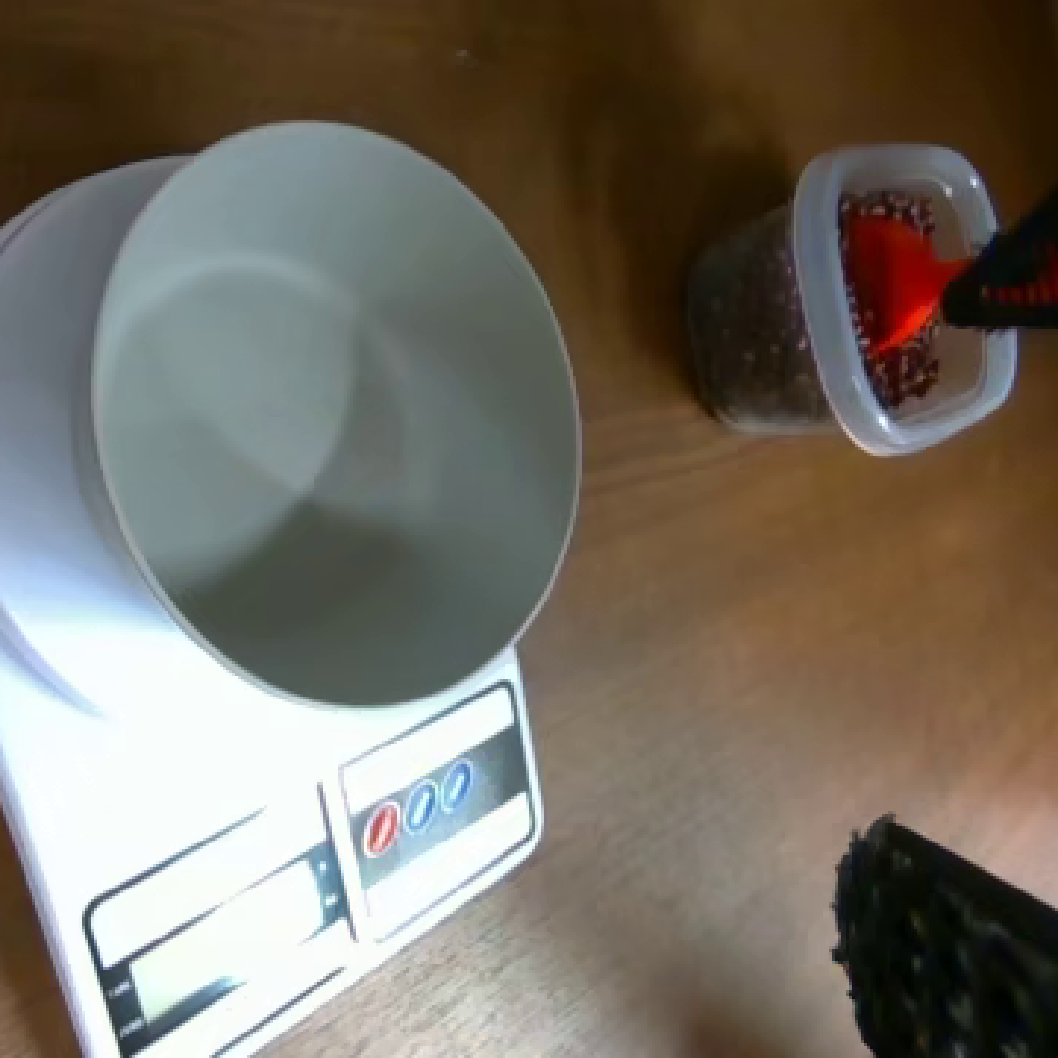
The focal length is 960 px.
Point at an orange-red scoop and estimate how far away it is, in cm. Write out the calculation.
Location: (900, 277)
Endpoints: (911, 224), (911, 339)
Apparent size = 339 - 224 = 115 px
Real size ≈ 4.9 cm
Depth = focal length · real size / apparent size = 960 · 4.9 / 115 = 40.9 cm
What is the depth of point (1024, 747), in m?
0.589
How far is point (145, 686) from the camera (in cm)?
21.4
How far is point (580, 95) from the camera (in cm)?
37.6
